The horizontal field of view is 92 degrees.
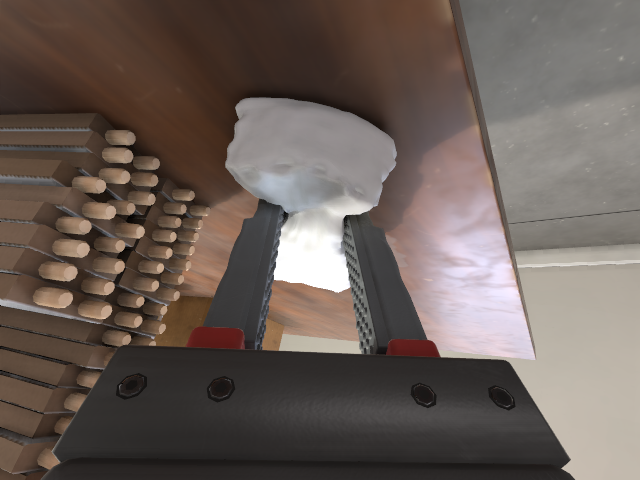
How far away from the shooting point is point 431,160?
6.15 inches

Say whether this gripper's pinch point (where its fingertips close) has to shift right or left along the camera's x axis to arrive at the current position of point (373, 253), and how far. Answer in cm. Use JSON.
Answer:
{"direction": "right", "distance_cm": 2.4}

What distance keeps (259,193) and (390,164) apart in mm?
58

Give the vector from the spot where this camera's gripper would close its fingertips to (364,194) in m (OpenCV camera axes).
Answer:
(0.021, 0.002, -0.046)

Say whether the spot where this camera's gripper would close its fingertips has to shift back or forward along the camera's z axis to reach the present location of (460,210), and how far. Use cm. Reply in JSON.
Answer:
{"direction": "forward", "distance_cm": 2.4}

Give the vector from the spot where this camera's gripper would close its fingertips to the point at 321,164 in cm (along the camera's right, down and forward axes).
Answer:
(0.5, -0.9, -5.0)

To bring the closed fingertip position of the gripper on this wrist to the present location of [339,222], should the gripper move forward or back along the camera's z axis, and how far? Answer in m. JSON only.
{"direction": "back", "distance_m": 0.028}

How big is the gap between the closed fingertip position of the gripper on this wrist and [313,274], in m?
0.059

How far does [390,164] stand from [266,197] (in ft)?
0.184

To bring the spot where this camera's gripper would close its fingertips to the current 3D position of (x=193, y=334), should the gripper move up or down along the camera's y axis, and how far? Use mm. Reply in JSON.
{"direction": "down", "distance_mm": 42}

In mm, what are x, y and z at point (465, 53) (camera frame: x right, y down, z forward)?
(54, -69, 114)

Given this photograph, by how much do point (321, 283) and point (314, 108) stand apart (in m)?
0.124

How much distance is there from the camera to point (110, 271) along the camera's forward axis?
16.1 centimetres

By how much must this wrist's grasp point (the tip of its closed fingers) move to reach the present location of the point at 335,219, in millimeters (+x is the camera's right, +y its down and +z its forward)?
(11, 11, -28)

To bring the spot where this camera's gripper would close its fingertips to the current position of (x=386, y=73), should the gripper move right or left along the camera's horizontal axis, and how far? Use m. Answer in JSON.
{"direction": "right", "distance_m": 0.030}

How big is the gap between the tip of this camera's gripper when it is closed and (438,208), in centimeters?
8.2

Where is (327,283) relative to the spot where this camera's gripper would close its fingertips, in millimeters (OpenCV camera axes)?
(9, 51, 51)

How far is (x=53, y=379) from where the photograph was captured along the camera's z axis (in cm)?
16.3

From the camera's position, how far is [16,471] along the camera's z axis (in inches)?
5.49

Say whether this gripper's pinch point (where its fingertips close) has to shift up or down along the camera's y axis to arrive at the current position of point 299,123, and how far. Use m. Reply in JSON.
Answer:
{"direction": "up", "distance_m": 0.027}
